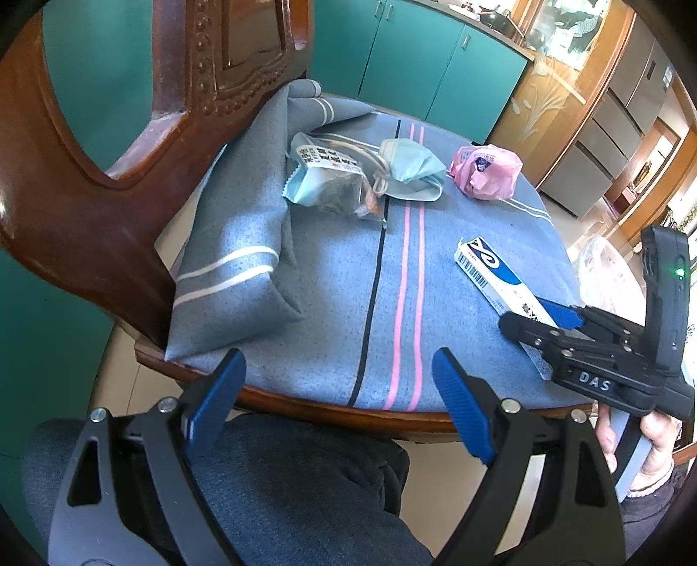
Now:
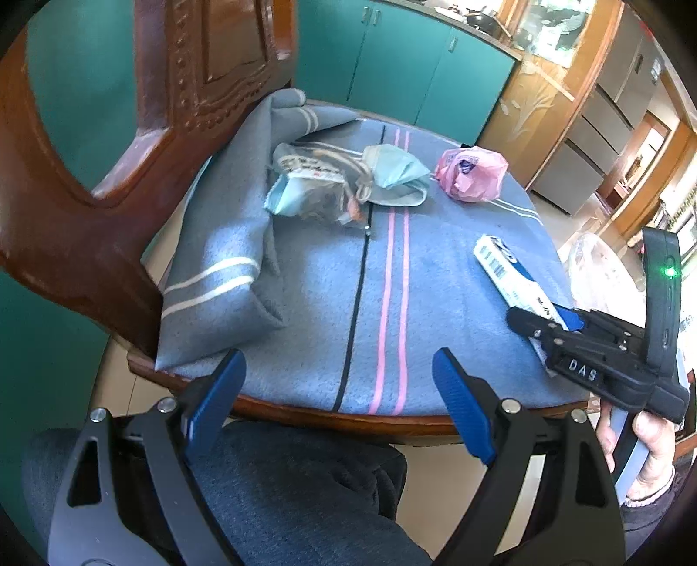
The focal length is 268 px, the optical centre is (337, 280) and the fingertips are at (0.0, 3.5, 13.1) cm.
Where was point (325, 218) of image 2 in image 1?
[342, 210]
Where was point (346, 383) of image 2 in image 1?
[362, 377]
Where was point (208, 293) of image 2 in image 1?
[225, 282]
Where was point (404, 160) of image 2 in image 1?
[422, 154]
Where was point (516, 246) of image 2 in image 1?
[528, 246]
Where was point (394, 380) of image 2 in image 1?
[409, 375]
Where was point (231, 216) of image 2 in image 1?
[248, 204]
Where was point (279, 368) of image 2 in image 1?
[294, 361]
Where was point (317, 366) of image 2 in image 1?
[332, 359]
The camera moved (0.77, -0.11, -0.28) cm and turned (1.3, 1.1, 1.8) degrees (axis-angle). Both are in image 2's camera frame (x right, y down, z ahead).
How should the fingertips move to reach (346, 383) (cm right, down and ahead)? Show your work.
Same point in image 1: (362, 377)
Lens distortion: too large to triangulate
Depth by eye ≈ 14.1 cm
Right of the camera ≈ 0.5 cm
Down from the camera ≈ 5.7 cm
Offset = (right, down, depth) - fingertips = (0.5, 5.7, 14.1) - (0.0, 3.5, 13.1) = (0.5, 2.2, 1.0) cm
Between the fingers? no
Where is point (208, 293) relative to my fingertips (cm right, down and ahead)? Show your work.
Same point in image 1: (225, 282)
Lens distortion: too large to triangulate
Depth by eye ≈ 12.0 cm
Right of the camera ≈ -6.3 cm
Down from the camera ≈ 0.7 cm
Offset = (right, down, depth) - fingertips = (-6.3, 0.7, 12.0) - (0.0, 3.5, 13.1) = (-6.3, -2.8, -1.1) cm
Between the fingers? no
